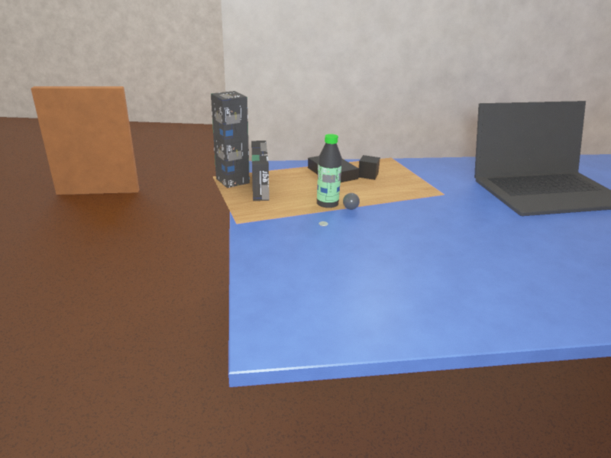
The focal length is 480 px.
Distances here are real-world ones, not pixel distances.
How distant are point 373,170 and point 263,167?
322 millimetres

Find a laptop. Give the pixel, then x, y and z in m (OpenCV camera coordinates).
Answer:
[535,158], at (0.633, -0.194, 1.318)

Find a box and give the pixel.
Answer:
[260,170]

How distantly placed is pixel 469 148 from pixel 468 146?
1.0 centimetres

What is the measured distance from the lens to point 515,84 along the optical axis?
5.611 ft

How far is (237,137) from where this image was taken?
1.165 m

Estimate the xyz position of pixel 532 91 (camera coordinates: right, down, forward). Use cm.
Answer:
(82.2, -49.6, 173.3)

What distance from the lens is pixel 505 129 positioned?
50.40 inches

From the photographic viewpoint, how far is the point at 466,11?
1.567m

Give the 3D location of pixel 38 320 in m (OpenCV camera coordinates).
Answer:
(-0.980, 0.338, 1.760)

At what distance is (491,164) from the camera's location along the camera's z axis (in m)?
1.295

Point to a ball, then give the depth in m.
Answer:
[350,201], 1.099 m

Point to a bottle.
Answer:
[329,173]

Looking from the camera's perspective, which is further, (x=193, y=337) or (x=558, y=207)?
(x=193, y=337)

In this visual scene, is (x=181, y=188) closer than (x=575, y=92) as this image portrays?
No

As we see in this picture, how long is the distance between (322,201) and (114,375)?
94.3 cm

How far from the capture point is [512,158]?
1.304 m

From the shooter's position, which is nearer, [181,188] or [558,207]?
[558,207]

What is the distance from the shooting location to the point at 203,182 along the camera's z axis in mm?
2906

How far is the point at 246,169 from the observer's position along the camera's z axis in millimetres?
1217

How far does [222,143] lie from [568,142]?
94.5cm
